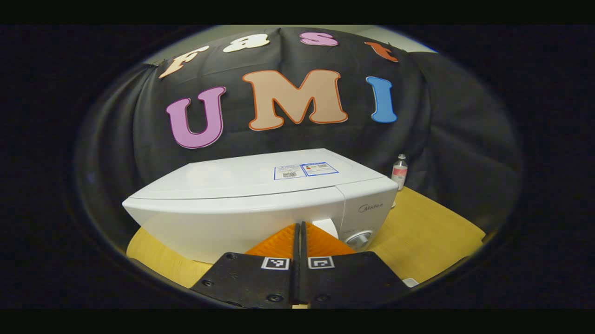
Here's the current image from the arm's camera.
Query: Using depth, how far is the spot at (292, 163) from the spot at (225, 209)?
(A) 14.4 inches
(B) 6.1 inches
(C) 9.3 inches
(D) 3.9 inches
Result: (B)
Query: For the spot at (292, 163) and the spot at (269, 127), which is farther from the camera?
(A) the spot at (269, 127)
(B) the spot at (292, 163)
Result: (A)
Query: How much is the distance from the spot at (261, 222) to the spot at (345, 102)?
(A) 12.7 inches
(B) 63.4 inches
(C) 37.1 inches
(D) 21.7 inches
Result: (D)
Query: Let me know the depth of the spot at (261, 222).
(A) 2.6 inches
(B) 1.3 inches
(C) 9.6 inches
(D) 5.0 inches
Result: (D)
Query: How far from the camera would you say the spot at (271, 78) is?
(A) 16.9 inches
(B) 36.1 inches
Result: (A)
